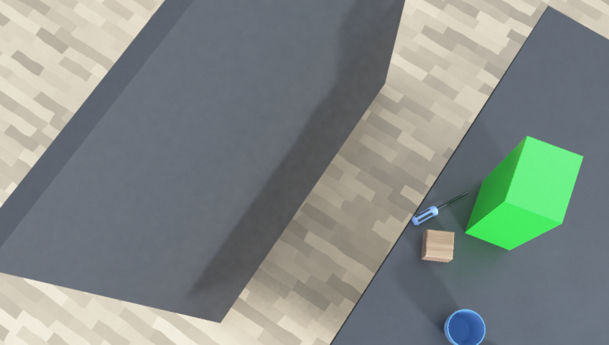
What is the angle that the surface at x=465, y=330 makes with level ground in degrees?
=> 0°.
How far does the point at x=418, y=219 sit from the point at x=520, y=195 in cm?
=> 23 cm.
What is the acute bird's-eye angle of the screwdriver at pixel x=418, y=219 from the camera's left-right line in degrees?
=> 28°.
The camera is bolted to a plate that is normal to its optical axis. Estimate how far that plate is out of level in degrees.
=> 15°.
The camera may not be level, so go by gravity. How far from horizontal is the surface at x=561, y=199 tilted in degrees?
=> 0°.
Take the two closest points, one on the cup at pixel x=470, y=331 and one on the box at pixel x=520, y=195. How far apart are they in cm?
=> 11 cm.
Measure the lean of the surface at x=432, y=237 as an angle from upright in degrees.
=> 90°.
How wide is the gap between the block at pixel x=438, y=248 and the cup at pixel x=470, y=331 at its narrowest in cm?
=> 7 cm.
